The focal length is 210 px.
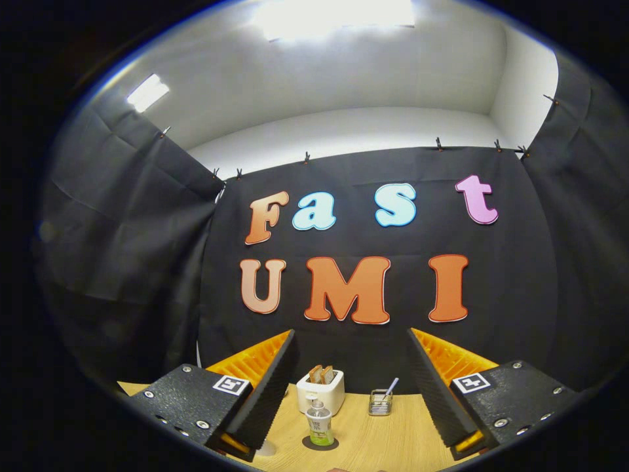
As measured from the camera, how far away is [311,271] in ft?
2.801

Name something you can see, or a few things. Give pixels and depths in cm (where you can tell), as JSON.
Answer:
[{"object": "small wire basket", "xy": [379, 402]}, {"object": "pale wooden table", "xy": [381, 438]}, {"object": "small clear plastic bottle", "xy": [320, 423]}, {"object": "white toaster", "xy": [321, 391], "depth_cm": 45.3}]

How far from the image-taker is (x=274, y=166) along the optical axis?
1292 mm

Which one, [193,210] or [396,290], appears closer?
[396,290]

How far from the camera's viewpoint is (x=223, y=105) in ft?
6.127

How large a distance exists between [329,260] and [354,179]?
17.92 inches

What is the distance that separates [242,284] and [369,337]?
646 mm

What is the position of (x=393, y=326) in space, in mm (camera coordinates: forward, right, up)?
(639, 259, -359)

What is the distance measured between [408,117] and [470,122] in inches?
23.41

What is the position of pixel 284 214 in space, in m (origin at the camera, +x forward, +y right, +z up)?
(1.056, -0.150, 0.121)

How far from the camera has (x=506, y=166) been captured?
67.9 centimetres

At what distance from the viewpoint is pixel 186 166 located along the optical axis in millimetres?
1172

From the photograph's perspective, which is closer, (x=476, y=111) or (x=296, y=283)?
(x=296, y=283)

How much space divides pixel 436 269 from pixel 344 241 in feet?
1.235

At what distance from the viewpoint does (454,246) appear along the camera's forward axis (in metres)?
0.662

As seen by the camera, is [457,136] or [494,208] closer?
[494,208]

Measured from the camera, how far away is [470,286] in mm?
581

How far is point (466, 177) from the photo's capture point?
0.748 metres
